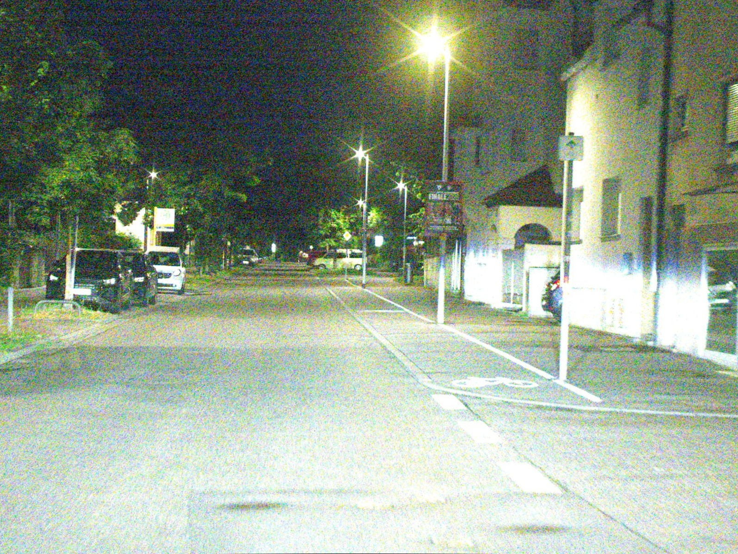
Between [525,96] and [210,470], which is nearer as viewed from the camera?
[210,470]

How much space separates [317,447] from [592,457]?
2.16 meters

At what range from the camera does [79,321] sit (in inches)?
1239

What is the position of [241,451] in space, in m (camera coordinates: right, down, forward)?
(-0.98, 1.34, 12.24)

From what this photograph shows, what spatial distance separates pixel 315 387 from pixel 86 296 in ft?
59.4

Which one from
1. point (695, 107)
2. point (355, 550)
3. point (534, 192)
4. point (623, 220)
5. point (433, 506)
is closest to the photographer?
point (355, 550)

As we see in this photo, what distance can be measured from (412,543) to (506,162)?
40.8 metres

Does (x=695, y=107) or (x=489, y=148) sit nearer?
(x=695, y=107)

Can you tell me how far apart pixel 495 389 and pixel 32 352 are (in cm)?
791

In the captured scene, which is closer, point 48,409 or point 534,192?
point 48,409

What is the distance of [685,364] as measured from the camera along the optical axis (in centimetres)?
2159

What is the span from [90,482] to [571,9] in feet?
120

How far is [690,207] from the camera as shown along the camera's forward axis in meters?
25.4

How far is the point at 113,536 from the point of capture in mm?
8586

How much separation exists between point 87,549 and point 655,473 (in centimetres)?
453

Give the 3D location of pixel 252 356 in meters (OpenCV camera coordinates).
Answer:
(-1.70, 1.15, 23.07)

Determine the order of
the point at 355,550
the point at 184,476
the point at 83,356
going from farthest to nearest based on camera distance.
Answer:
1. the point at 83,356
2. the point at 184,476
3. the point at 355,550

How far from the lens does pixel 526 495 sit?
1024 centimetres

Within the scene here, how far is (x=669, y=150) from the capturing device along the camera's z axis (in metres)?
26.0

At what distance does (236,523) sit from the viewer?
29.8ft

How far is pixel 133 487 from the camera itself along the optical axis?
10352 mm

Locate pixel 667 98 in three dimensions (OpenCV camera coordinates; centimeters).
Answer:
(495, -294, 2623)

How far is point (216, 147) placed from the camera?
6896 centimetres
